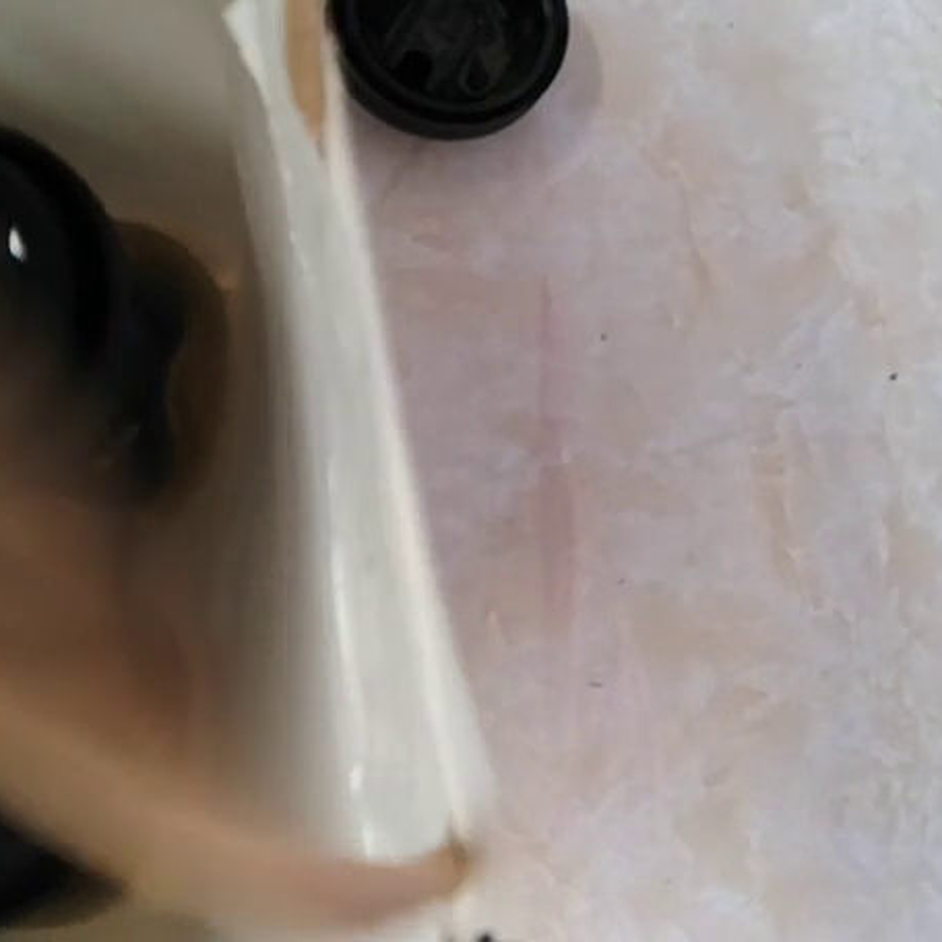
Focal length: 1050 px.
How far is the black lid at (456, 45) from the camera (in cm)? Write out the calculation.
True size ≈ 8.4 cm
Opposite edges: (339, 45), (567, 45)
Size in pixels = 567 − 339 = 228 px
Distance from the camera = focal length × true size ÷ size in pixels = 1050 × 8.4 ÷ 228 = 38.7 cm
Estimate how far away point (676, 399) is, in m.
0.384
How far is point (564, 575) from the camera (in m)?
0.364
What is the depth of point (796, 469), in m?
0.385
